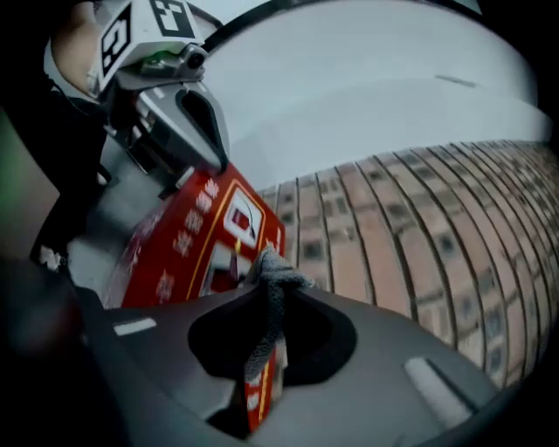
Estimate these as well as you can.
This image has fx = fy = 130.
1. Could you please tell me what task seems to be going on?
handling a grey cloth near a red box
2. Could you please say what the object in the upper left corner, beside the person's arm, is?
It is another hand-held gripper device with black-and-white square markers on it.
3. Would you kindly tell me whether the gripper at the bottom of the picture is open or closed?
The gripper appears to be closed on something.
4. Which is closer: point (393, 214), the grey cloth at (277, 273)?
grey cloth at (277, 273)
